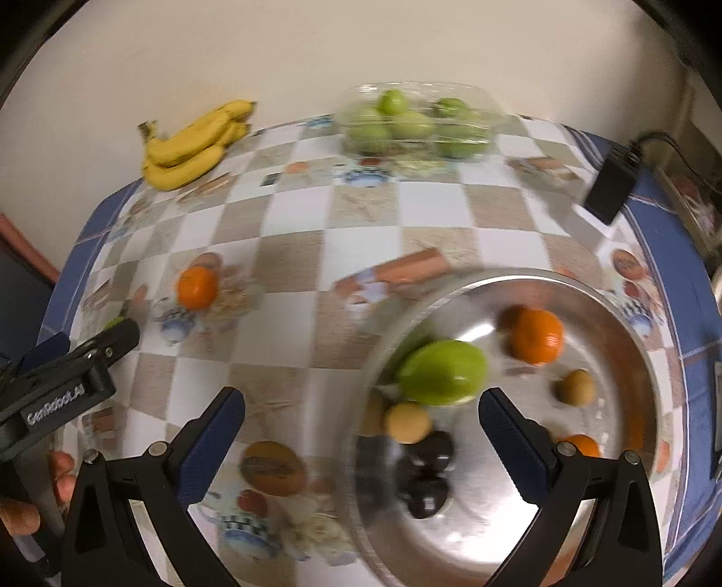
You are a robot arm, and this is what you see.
Question: From this photo, how wide is the big green fruit at column 447, row 371?
(A) 12 mm
(B) 37 mm
(C) 21 mm
(D) 7 mm
Answer: B

Question: depth of the big green fruit at column 447, row 371
(A) 73 mm
(B) 19 mm
(C) 37 mm
(D) 143 mm
Answer: D

